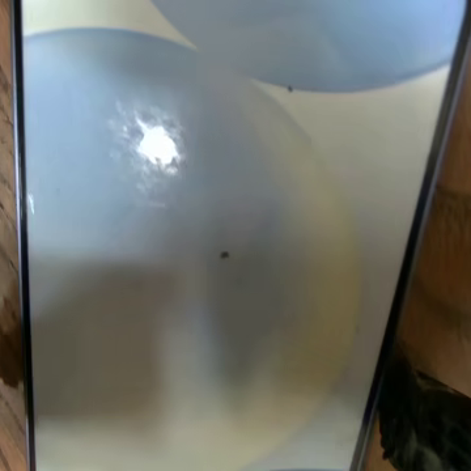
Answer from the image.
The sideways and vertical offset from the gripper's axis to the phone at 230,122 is 0.4 inches to the right and 2.2 inches up.
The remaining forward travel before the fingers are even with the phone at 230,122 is 0.3 inches.
